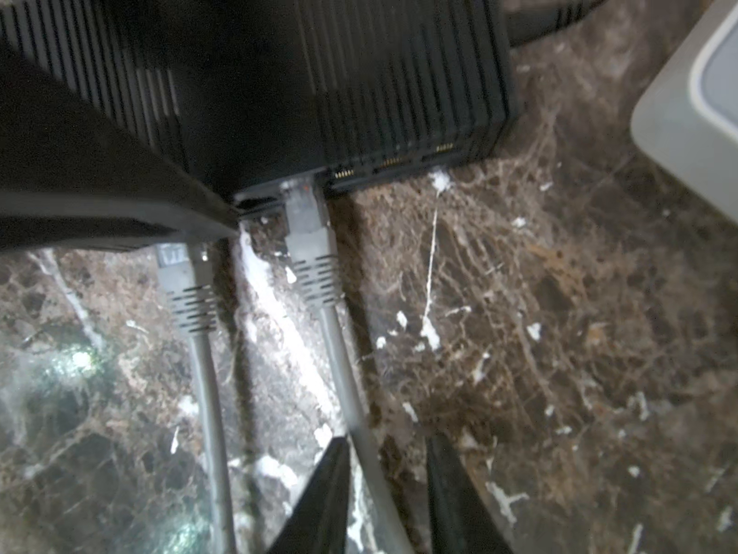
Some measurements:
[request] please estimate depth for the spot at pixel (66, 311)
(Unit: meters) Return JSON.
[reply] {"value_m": 0.127}
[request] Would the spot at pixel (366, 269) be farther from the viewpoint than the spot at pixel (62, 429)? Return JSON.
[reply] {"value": false}
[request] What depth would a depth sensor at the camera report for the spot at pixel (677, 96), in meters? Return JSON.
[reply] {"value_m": 0.072}
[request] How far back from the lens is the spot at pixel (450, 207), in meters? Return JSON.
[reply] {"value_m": 0.102}
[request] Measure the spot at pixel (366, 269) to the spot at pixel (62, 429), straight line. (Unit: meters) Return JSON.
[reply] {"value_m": 0.133}
